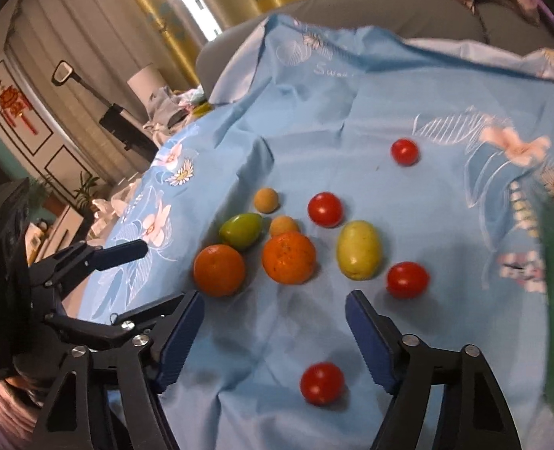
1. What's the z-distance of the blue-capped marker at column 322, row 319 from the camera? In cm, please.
I'd need a view that shows the blue-capped marker, and this one doesn't.
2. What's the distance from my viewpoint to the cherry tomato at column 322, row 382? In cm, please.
11.1 centimetres
